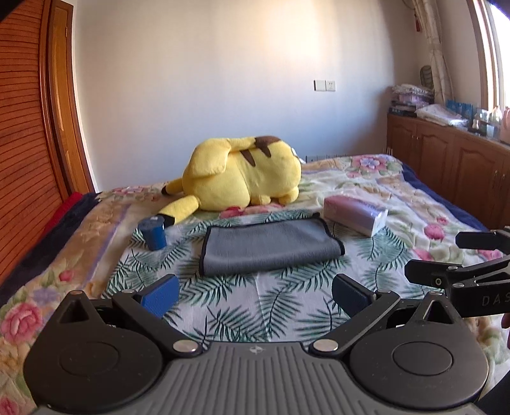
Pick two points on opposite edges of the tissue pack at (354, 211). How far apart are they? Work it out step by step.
Actual span ≈ 7.6 cm
Edge pixels: (349, 228), (359, 199)
Span in the image = √((359 - 349)² + (228 - 199)²) = 31 px
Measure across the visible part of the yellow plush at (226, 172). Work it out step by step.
Actual span ≈ 22.4 cm
Edge pixels: (220, 138), (233, 207)
Span in the image = √((233 - 220)² + (207 - 138)²) = 70 px
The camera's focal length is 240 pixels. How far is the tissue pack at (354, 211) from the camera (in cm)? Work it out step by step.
Depth = focal length · actual span / span in the image = 240 · 7.6 / 31 = 58.8 cm
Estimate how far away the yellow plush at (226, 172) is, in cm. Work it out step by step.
Depth = focal length · actual span / span in the image = 240 · 22.4 / 70 = 76.8 cm
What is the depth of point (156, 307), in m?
0.11
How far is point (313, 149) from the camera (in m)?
1.76
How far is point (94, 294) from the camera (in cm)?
42.3
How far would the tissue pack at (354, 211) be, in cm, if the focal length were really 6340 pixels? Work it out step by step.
Depth = focal length · actual span / span in the image = 6340 · 7.6 / 31 = 1554.3 cm
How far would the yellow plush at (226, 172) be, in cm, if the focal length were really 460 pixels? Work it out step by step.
Depth = focal length · actual span / span in the image = 460 · 22.4 / 70 = 147.2 cm
